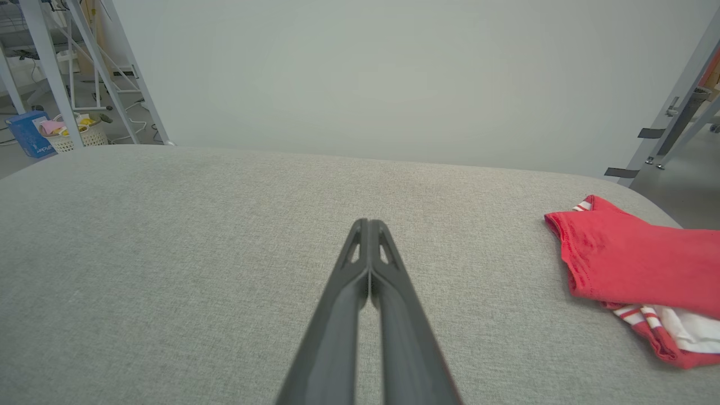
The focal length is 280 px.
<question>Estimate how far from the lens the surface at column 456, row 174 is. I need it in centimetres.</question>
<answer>42.8 cm.</answer>
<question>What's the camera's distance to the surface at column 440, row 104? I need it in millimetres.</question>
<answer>578 mm.</answer>
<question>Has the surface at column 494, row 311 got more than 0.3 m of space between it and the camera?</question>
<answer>No.</answer>
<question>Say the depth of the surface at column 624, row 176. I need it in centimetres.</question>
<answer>58.9 cm.</answer>
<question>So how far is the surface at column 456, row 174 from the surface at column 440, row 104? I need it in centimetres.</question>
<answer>22.2 cm.</answer>
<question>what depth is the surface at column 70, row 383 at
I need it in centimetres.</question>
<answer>18.6 cm.</answer>
